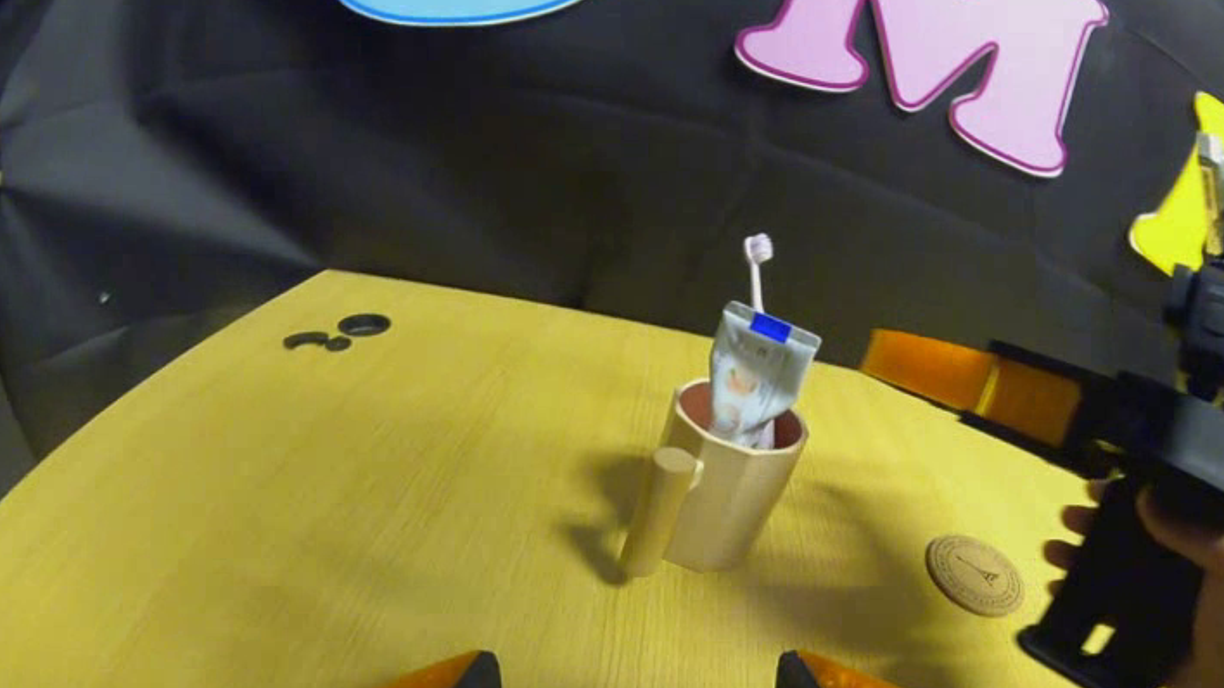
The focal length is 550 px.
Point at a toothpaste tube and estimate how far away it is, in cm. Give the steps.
Location: (758, 375)
Edges: (711, 362), (795, 397)
Apparent size = √((795 - 711)² + (397 - 362)²) = 91 px
Actual size ≈ 4.6 cm
Distance from the camera = focal length · actual size / apparent size = 550 · 4.6 / 91 = 27.8 cm
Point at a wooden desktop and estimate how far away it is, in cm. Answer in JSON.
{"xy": [320, 545], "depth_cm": 26.9}
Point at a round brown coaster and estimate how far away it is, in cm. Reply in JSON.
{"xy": [972, 574], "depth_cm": 35.1}
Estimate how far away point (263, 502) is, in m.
0.28
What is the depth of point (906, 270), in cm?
51.5
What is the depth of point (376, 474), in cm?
33.0
